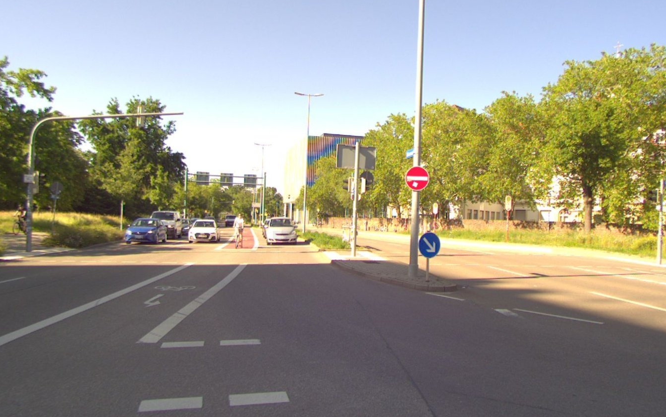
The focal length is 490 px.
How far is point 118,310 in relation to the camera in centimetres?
776

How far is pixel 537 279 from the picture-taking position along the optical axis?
1304 centimetres

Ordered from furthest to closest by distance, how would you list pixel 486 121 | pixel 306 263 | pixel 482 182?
pixel 486 121 > pixel 482 182 > pixel 306 263

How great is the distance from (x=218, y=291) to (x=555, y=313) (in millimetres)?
6228

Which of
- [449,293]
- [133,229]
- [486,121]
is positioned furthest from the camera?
[486,121]

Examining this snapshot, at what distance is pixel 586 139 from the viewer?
34.2m

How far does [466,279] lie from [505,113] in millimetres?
48717

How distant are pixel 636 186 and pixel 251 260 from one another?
44689 mm

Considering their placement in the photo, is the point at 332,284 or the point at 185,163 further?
the point at 185,163

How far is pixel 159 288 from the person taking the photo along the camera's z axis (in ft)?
34.0

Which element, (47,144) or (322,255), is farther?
(47,144)

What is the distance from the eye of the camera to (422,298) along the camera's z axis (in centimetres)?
941

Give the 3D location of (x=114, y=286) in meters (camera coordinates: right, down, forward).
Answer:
(-4.80, 1.64, 10.56)

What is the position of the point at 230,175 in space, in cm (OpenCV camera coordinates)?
(-1430, -429, 6796)

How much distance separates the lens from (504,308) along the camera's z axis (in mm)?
8509

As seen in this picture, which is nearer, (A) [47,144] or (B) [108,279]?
(B) [108,279]

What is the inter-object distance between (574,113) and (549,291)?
1104 inches

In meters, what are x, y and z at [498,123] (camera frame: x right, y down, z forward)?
(19.92, -9.79, 60.82)

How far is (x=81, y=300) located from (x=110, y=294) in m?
0.76

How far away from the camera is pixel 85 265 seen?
14722 mm

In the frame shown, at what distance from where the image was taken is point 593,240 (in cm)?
3156

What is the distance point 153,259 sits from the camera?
17504mm

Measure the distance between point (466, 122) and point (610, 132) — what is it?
25586 mm
